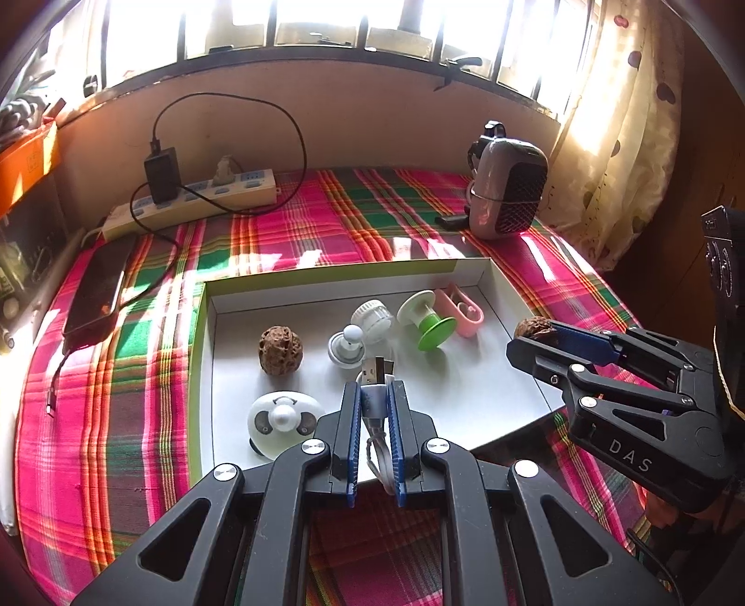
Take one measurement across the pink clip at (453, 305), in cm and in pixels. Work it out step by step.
Physical size: about 4.7 cm
Edge pixels: (436, 289), (478, 329)
Size in pixels = sqrt((478 - 436)^2 + (329 - 289)^2) = 58 px
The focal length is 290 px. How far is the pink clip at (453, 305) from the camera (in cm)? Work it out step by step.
Depth = focal length * physical size / size in pixels = 290 * 4.7 / 58 = 23.5 cm
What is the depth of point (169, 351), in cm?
17.6
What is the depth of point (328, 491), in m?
0.062
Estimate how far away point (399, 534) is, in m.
0.123
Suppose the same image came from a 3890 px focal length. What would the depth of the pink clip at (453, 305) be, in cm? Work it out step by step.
Depth = focal length * physical size / size in pixels = 3890 * 4.7 / 58 = 315.2 cm
